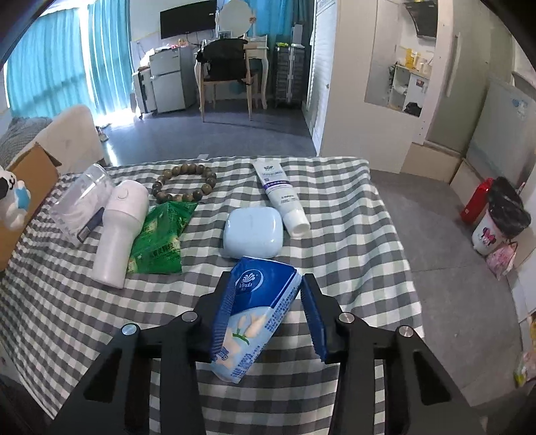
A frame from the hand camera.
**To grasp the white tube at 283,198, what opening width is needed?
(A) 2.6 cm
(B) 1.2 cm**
A

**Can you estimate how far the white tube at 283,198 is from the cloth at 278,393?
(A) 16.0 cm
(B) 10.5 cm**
A

